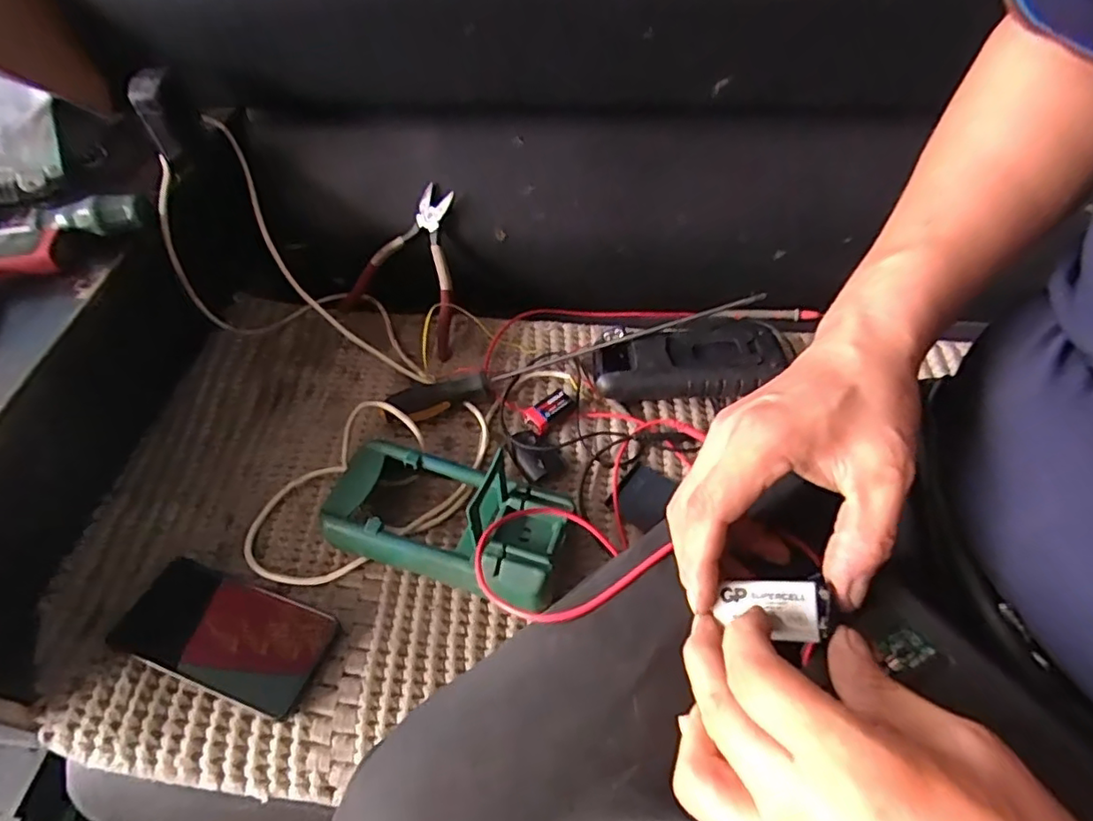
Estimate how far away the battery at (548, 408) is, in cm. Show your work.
Endpoints: (527, 425), (567, 393)
Actual size: about 5.0 cm
Apparent size = sqrt((567 - 527)^2 + (425 - 393)^2) = 51 px
Focal length: about 610 px
Distance from the camera = focal length * actual size / apparent size = 610 * 5.0 / 51 = 59.8 cm
